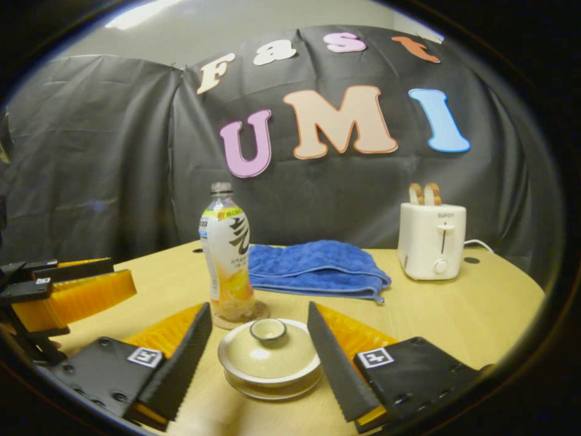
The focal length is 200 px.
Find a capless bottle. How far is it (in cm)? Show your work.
Position in the image: (229, 254)
Opposite edges: (205, 256), (248, 249)
Size in the image = sqrt((248 - 205)**2 + (256 - 249)**2) = 44 px
Physical size ~ 5.5 cm
Distance = focal length * physical size / size in the image = 200 * 5.5 / 44 = 25.0 cm
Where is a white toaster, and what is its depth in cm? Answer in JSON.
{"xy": [432, 240], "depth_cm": 26.3}
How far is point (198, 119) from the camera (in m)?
0.818
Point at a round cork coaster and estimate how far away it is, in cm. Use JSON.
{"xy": [240, 319], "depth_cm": 25.0}
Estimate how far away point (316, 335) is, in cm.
11.6
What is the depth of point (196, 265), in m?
0.526
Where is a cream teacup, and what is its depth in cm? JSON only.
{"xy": [270, 361], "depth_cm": 11.7}
